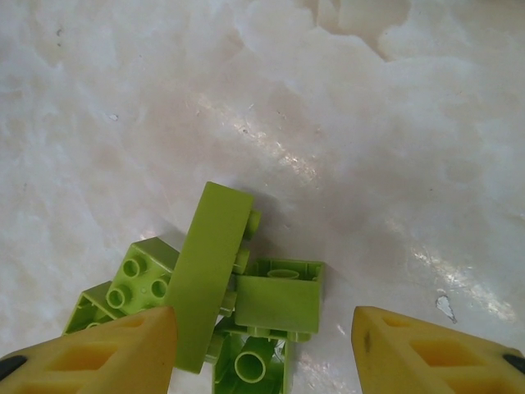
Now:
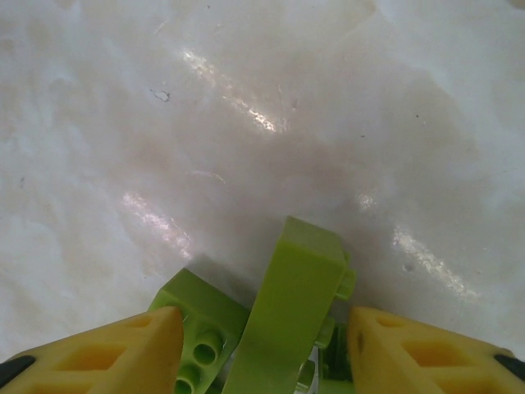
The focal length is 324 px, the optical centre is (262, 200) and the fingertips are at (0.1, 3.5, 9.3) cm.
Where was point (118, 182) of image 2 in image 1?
[87, 180]
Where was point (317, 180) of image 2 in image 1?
[216, 165]
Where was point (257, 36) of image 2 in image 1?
[170, 71]
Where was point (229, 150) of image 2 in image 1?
[158, 151]
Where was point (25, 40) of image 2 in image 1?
[29, 90]
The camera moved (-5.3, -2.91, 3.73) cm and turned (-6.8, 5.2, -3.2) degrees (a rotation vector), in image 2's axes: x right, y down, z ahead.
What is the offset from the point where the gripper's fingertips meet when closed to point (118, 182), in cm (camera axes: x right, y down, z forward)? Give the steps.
Match in image 1: (87, 180)
Lens distortion: small
Without the rotation = (87, 180) rotated by (6.8, -5.2, 3.2) degrees = (46, 127)
Parallax in x = 46 - 118 = -72 px
Pixels from centre = 46 - 262 = -216 px
Depth = (focal length · move right - pixels from centre · move ahead) / parallax = (324 · (-5.3) - (-216) · 3.73) / (-72) = (-1717.2 - (-805.68)) / (-72) = -911.52 / (-72) = 12.7 cm
Right of the camera = (x - centre x) · depth / focal length = (118 - 262) · 12.7 / 324 = -5.6 cm
Down from the camera = (y - centre y) · depth / focal length = (182 - 200) · 12.7 / 324 = -0.7 cm
Offset = (right, down, depth) - fingertips = (-5.6, -0.7, 12.7) - (0.1, 3.5, 9.3) = (-5.7, -4.2, 3.4) cm
Is that point where the fingertips would close? no
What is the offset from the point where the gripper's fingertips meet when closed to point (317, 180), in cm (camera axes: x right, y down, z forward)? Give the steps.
Match in image 1: (216, 165)
Lens distortion: small
Without the rotation = (216, 165) rotated by (6.8, -5.2, 3.2) degrees = (187, 121)
Parallax in x = 187 - 317 = -130 px
Pixels from centre = 187 - 262 = -75 px
Depth = (focal length · move right - pixels from centre · move ahead) / parallax = (324 · (-5.3) - (-75) · 3.73) / (-130) = (-1717.2 - (-279.75)) / (-130) = -1437.45 / (-130) = 11.1 cm
Right of the camera = (x - centre x) · depth / focal length = (317 - 262) · 11.1 / 324 = 1.9 cm
Down from the camera = (y - centre y) · depth / focal length = (180 - 200) · 11.1 / 324 = -0.7 cm
Offset = (right, down, depth) - fingertips = (1.9, -0.7, 11.1) - (0.1, 3.5, 9.3) = (1.8, -4.2, 1.8) cm
Is that point where the fingertips would close? no
